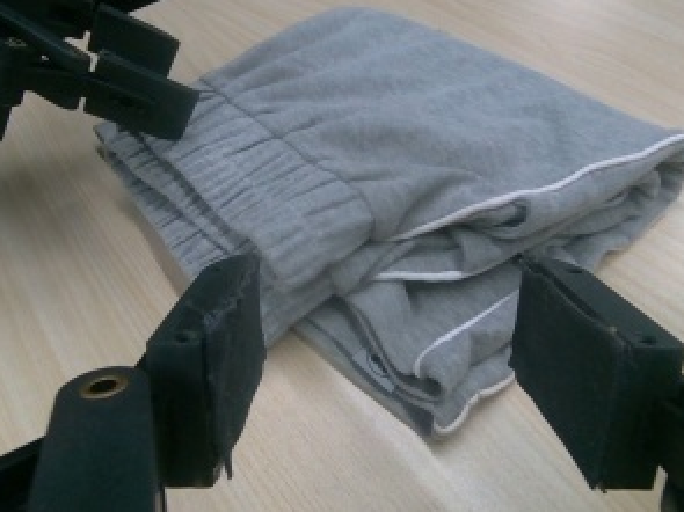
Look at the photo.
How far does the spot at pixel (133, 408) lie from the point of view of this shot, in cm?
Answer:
6.1 cm
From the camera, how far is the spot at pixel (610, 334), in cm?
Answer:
7.2 cm
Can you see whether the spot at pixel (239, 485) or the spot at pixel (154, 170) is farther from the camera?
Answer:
The spot at pixel (154, 170)
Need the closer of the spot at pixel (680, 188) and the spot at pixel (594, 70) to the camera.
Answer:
The spot at pixel (680, 188)
